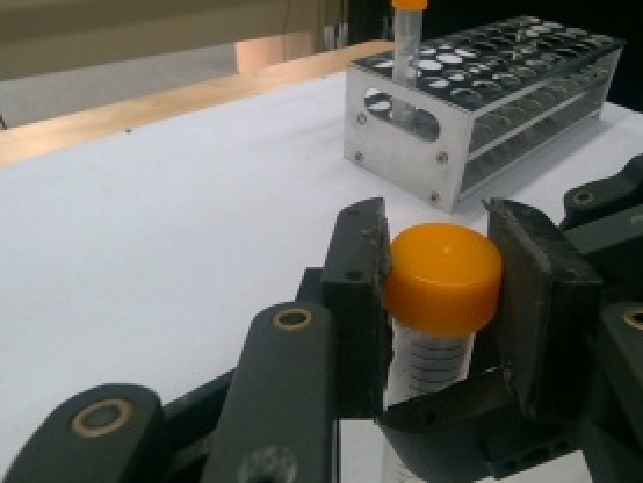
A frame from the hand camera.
Prompt: Find a rack. Give the pixel, then the depth in centimetres.
Response: (486,96), 30 centimetres

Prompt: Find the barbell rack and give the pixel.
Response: not found

Prompt: At what distance from the camera does the point at (275,289) appear? Round it.
Response: about 27 centimetres

Prompt: Say the depth of the orange cap at (444,277). Round it.
Response: about 9 centimetres

